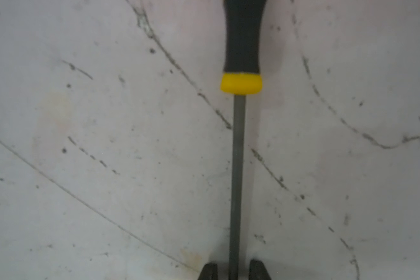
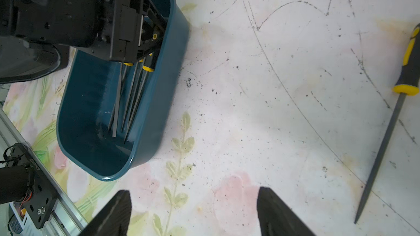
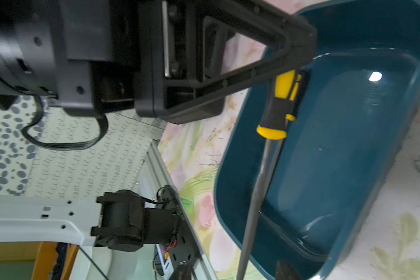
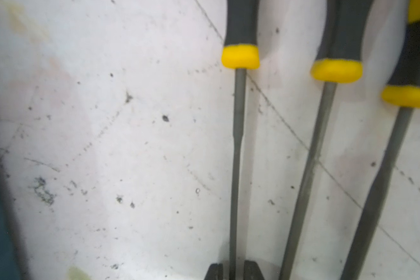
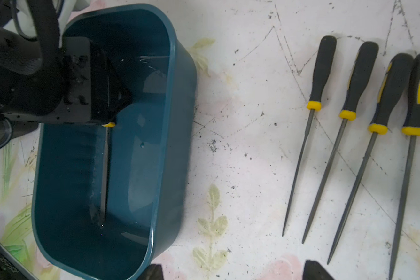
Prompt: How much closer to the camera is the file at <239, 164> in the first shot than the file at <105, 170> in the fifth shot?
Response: 200 mm

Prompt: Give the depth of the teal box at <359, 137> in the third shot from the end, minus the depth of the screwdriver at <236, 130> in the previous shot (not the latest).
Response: 139 mm

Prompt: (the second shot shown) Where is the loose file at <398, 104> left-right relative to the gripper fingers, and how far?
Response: Right: 180 mm

